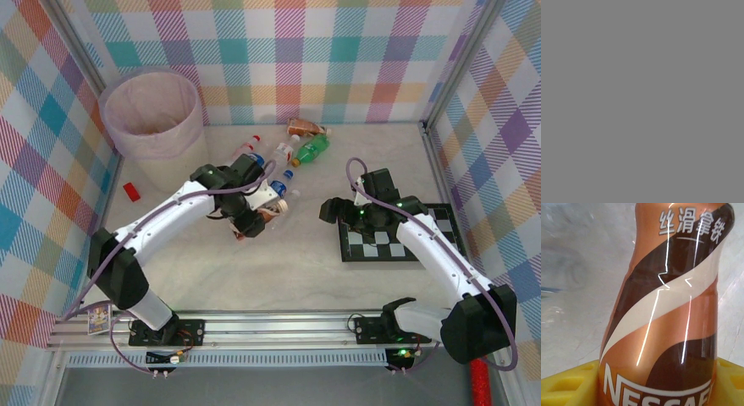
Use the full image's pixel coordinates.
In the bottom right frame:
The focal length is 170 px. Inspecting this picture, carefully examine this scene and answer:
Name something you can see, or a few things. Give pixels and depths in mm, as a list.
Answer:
- brown-and-orange wrapped plastic coffee bottle (667, 309): 58 mm

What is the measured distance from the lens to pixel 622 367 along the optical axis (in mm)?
61

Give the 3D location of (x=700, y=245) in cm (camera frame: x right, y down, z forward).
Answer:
(2.1, -2.1, 5.9)

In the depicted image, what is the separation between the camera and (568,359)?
0.254m

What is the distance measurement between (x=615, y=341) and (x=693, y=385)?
0.108 ft

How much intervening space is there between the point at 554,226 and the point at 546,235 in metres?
0.016

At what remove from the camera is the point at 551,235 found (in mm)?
224

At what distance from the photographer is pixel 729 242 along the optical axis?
0.718ft

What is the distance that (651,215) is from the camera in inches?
2.41

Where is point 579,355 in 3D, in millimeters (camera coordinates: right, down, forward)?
(-94, 76, 253)

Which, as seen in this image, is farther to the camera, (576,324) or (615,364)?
(576,324)

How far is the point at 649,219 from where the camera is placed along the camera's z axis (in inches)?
2.42

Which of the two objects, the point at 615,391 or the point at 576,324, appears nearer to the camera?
the point at 615,391

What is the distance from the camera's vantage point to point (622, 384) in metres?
0.061

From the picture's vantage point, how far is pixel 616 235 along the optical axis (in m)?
0.222

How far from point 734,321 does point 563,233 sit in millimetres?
268

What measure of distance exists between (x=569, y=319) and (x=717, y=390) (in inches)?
8.75

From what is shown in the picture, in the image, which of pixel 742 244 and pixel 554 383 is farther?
pixel 742 244
